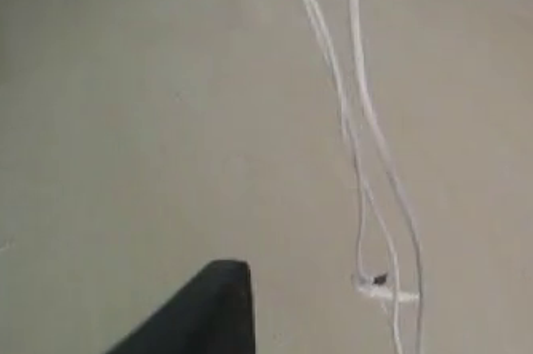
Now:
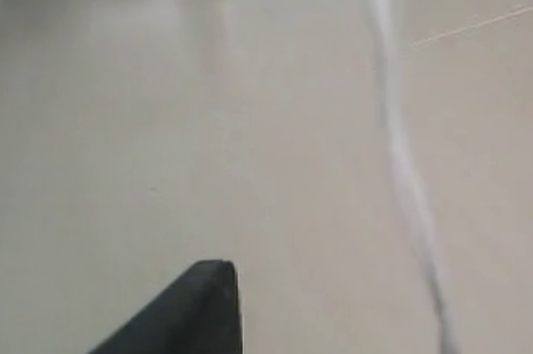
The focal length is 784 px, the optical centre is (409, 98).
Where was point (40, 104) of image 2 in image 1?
[76, 20]
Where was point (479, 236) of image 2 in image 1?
[452, 141]
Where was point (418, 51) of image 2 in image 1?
out of view
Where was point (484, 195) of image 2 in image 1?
[460, 109]
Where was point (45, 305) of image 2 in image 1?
[87, 182]
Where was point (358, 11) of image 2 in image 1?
out of view
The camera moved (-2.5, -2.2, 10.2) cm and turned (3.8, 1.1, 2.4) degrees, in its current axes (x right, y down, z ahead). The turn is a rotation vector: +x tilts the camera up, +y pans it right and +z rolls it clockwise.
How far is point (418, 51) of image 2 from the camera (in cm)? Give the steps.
In image 1: out of view, so can't triangulate
Estimated depth ≈ 89.3 cm
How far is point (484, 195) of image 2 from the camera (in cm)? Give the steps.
In image 1: (460, 109)
Lens distortion: small
Without the rotation = (460, 109) rotated by (-3.8, -1.1, -2.4) degrees = (447, 159)
Shift in x = 447 - 484 = -37 px
Pixels from centre = 447 - 409 = 38 px
Depth = (focal length × move right - pixels from centre × move ahead) / shift = (784 × (-2.5) - 38 × 10.2) / (-37) = (-1960 - 387.6) / (-37) = -2347.6 / (-37) = 63.4 cm
